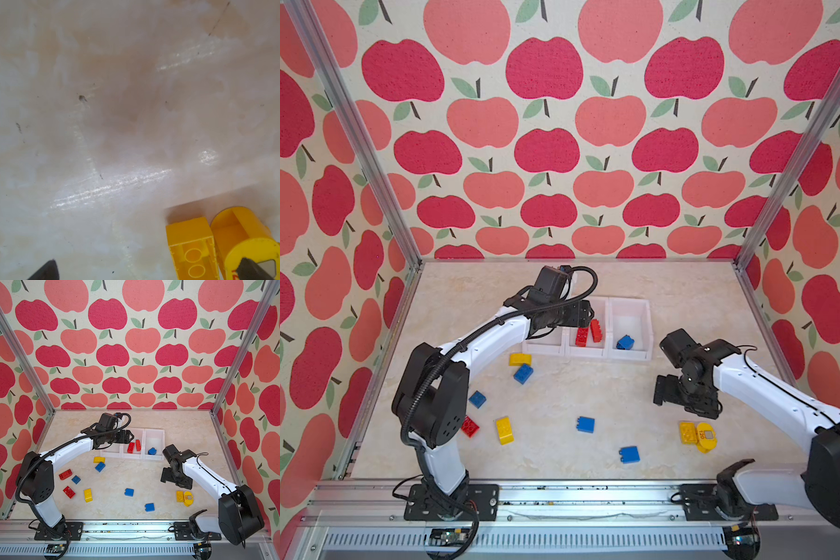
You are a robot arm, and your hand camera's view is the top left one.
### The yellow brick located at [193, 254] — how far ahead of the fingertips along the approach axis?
Close to 3 centimetres.

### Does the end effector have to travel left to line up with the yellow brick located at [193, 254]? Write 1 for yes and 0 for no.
0

